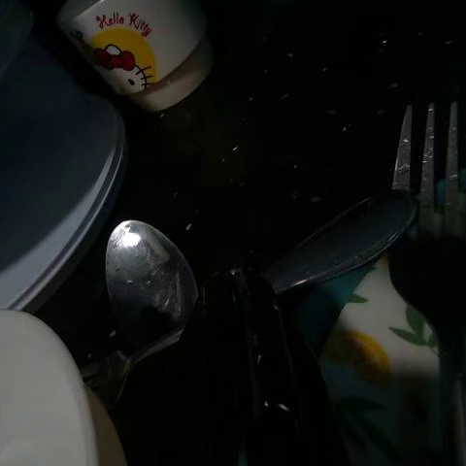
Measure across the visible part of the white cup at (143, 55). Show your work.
Real size ≈ 7.7 cm
Edge pixels: (84, 55), (210, 55)
Size in the image = 210 - 84 = 126 px
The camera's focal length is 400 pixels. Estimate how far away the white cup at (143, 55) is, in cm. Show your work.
Depth = focal length × real size / size in the image = 400 × 7.7 / 126 = 24.4 cm
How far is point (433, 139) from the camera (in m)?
0.127
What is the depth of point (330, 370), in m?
0.109
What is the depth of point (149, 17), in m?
0.217
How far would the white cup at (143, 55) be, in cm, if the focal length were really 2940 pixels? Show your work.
Depth = focal length × real size / size in the image = 2940 × 7.7 / 126 = 179.7 cm
